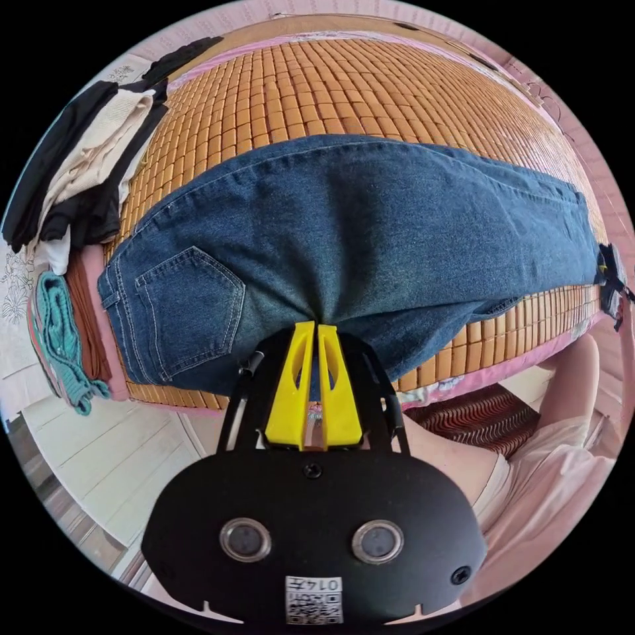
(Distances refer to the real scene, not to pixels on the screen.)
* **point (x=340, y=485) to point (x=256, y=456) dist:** 3 cm
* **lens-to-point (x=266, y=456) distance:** 5 cm
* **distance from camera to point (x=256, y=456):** 5 cm
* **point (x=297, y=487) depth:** 4 cm
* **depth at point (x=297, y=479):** 4 cm
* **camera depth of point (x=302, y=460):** 5 cm
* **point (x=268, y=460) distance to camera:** 5 cm
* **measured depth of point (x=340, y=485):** 4 cm
